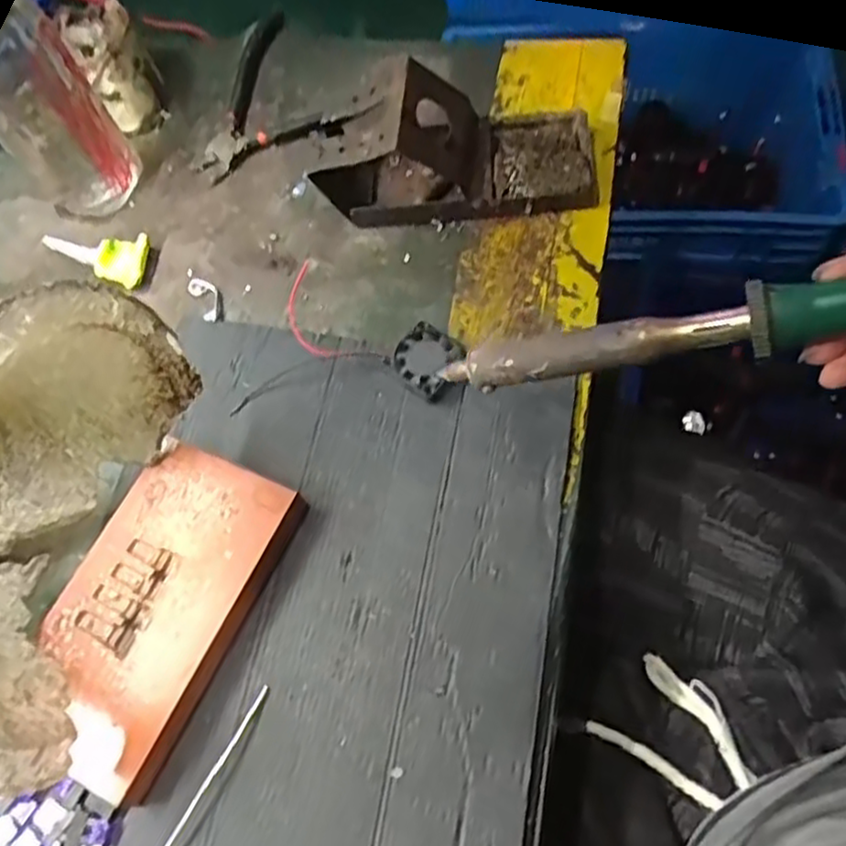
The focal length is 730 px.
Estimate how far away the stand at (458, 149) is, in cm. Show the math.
Edges: (308, 174), (593, 154)
Real size ≈ 18.5 cm
Apparent size = sqrt((593 - 308)^2 + (174 - 154)^2) = 286 px
Depth = focal length * real size / apparent size = 730 * 18.5 / 286 = 47.2 cm
